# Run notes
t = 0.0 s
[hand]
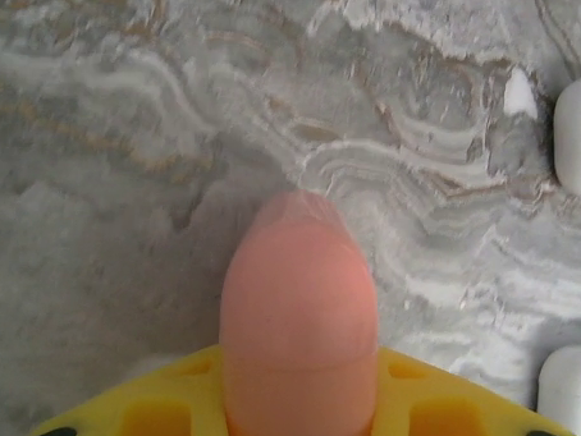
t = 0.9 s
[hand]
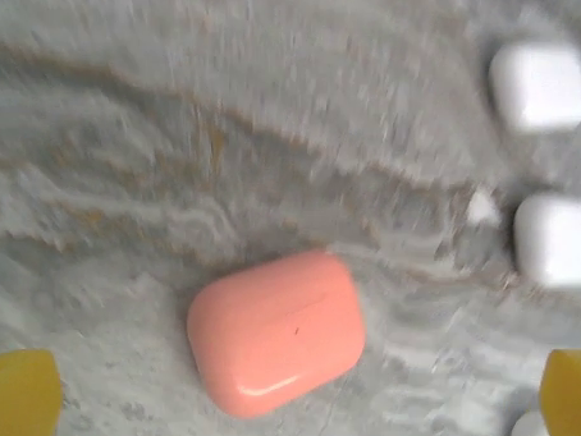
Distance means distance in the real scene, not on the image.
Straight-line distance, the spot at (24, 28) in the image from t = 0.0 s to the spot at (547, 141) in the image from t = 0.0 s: 17.6 cm.
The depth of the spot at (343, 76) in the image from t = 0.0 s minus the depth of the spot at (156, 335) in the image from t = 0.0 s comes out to 2.6 cm.
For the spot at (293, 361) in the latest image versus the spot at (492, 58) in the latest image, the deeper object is the spot at (492, 58) in the latest image.
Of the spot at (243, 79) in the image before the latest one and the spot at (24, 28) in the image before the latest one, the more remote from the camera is the spot at (243, 79) in the image before the latest one.
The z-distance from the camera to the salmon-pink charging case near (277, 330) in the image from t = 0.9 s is 15.7 cm.
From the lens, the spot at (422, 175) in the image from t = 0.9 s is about 22.3 cm away.
